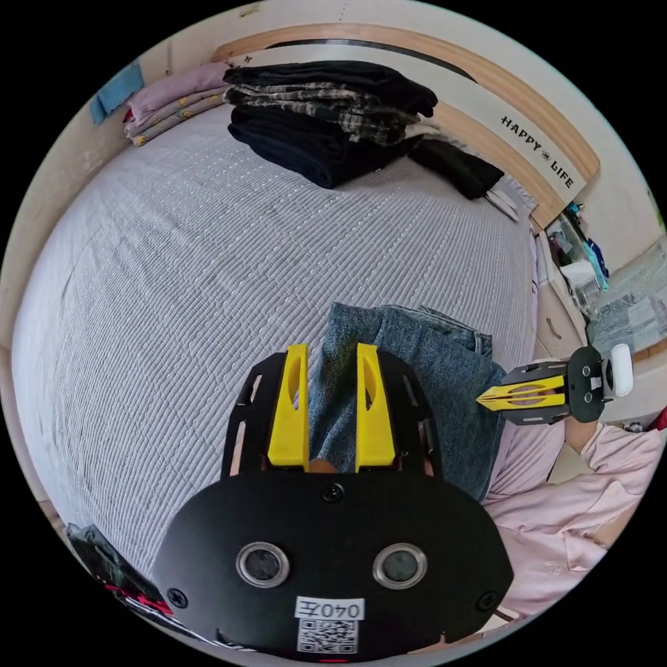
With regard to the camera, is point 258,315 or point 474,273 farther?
point 474,273

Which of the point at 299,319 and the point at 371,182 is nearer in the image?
the point at 299,319

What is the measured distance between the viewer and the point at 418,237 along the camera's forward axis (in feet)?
0.989

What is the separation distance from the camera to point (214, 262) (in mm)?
247

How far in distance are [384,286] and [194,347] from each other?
273 mm

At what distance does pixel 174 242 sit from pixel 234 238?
124mm

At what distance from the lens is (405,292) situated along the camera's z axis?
26.9cm

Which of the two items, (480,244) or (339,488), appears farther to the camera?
(480,244)

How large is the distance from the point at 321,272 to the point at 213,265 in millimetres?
164

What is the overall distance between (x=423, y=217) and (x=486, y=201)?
13.73 inches

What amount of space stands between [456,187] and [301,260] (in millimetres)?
512

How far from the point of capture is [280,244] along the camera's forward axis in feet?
0.870

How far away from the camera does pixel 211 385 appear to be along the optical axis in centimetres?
20.9

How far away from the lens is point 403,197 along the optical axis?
1.077 feet

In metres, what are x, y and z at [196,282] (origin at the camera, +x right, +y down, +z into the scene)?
(-0.204, -0.084, 0.237)

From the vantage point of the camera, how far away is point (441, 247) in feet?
0.994

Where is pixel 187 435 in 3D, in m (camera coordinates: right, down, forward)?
(-0.188, 0.120, 0.187)

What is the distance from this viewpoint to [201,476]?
6.94 inches

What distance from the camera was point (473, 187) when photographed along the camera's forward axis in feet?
1.173

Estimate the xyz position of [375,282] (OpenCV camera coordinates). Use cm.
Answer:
(5.6, -8.1, 26.6)

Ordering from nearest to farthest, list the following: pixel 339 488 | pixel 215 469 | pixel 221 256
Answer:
pixel 339 488
pixel 215 469
pixel 221 256

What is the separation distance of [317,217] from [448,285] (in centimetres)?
24.4

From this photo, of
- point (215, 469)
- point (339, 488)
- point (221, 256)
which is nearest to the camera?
point (339, 488)
